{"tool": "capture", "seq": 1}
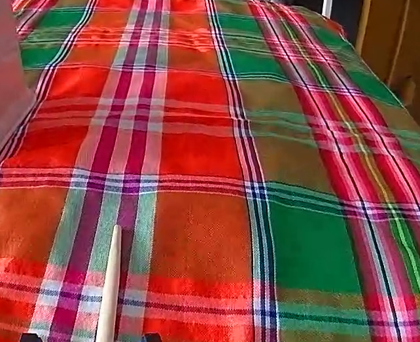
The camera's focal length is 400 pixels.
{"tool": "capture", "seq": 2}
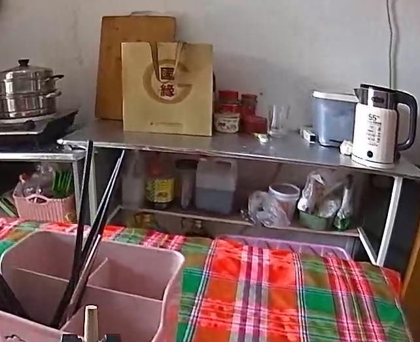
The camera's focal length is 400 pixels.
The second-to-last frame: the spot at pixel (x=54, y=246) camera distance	159 mm
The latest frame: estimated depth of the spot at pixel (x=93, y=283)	317 mm
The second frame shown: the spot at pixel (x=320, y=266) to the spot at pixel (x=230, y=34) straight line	1182 mm
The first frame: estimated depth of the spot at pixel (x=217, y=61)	326 mm
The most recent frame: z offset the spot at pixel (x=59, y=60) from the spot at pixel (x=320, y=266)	1023 mm
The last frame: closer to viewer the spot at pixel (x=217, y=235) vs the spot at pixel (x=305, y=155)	the spot at pixel (x=305, y=155)
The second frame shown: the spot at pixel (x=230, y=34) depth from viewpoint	1566 mm
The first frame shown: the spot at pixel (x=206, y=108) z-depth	259 mm
